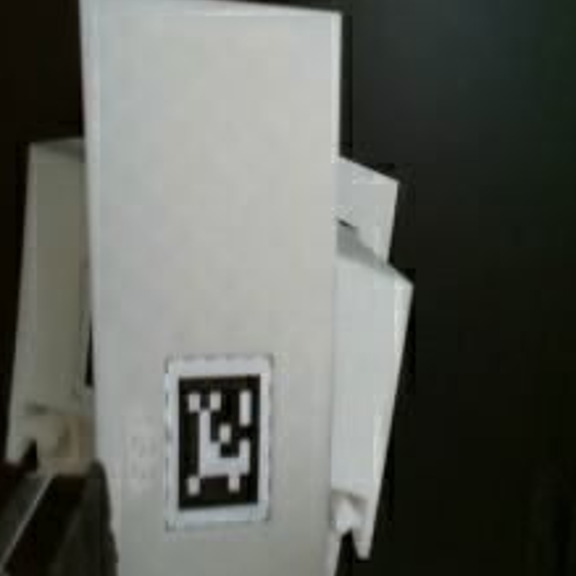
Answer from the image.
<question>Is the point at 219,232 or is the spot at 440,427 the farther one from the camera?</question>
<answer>spot at 440,427</answer>
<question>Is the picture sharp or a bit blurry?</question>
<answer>It is a bit blurry, with soft edges and little fine detail.</answer>
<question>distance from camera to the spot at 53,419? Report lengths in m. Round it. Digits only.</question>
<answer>0.13</answer>
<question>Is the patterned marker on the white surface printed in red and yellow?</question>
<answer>No, the marker is black and white.</answer>
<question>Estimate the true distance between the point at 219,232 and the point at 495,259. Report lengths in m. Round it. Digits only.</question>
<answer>0.25</answer>
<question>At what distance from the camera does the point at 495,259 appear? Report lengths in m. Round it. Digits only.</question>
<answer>0.29</answer>
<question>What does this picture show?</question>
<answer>A tall white object with a square-patterned marker on its front and angled white pieces on either side, seen against a dark background.</answer>
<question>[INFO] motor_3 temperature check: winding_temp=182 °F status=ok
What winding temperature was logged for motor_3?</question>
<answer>The logged winding temperature was 182 °F.</answer>
